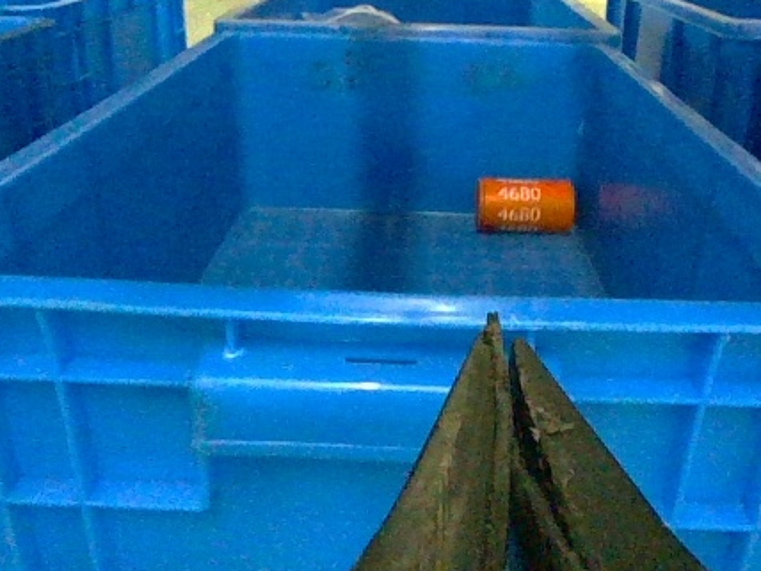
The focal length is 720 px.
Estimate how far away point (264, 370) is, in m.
0.197
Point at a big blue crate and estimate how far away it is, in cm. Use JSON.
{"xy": [696, 36], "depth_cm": 69.2}
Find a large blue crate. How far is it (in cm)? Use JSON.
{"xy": [198, 333], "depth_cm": 20.0}
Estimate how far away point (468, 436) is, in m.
0.077
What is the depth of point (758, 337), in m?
0.201
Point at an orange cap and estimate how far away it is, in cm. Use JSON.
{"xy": [511, 203], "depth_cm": 58.2}
